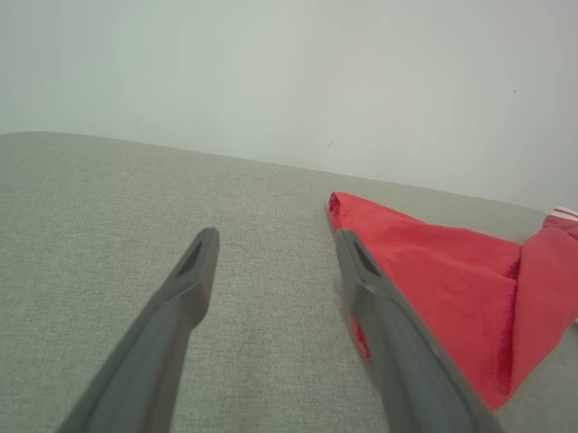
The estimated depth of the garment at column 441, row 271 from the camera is 26.9 cm.
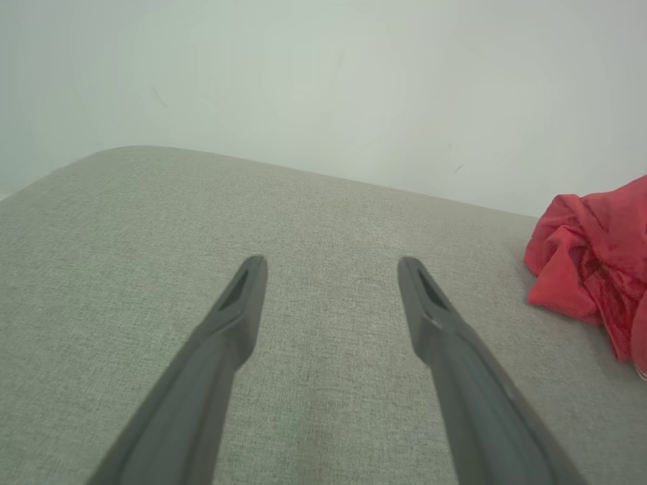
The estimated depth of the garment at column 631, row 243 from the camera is 24.8 cm.
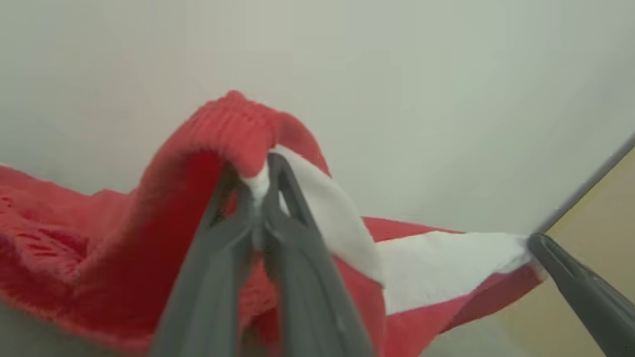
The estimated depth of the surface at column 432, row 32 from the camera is 49.9 cm.
